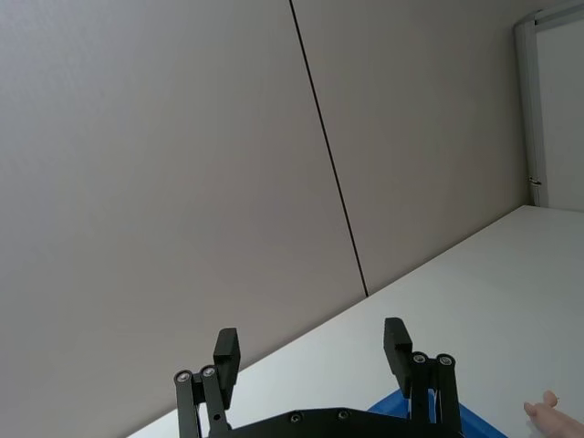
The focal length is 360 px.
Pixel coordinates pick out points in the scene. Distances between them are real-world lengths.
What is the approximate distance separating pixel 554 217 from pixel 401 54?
0.429 metres

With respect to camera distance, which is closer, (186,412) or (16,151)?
(186,412)

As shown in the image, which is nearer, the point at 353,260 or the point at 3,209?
the point at 3,209

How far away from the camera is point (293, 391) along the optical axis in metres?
0.454

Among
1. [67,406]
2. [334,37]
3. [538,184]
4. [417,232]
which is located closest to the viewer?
[67,406]

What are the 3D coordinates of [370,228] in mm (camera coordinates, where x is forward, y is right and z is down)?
(599, 127, 25)

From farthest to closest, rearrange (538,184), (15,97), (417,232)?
(538,184) → (417,232) → (15,97)

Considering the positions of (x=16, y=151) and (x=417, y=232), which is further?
(x=417, y=232)

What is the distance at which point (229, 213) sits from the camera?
0.489 metres

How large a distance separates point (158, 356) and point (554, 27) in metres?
0.815

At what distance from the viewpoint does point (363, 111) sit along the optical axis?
1.838 ft

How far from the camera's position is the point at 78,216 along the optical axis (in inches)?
16.08

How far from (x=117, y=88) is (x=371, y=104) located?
36.1 centimetres

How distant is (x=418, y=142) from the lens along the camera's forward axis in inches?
24.33

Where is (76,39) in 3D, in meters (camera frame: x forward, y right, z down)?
(0.383, -0.235, -0.187)

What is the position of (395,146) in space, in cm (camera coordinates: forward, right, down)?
(59.8, 16.9, -11.2)

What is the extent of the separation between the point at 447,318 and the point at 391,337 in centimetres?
38.5

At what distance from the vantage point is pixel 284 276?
540 millimetres

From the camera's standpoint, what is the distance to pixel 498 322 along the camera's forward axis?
1.531 ft

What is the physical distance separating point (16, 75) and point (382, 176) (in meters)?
0.496

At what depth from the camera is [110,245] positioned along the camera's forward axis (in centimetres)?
42.9

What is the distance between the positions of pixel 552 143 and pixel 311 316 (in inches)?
21.77

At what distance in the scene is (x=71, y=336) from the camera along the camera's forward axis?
1.386 feet
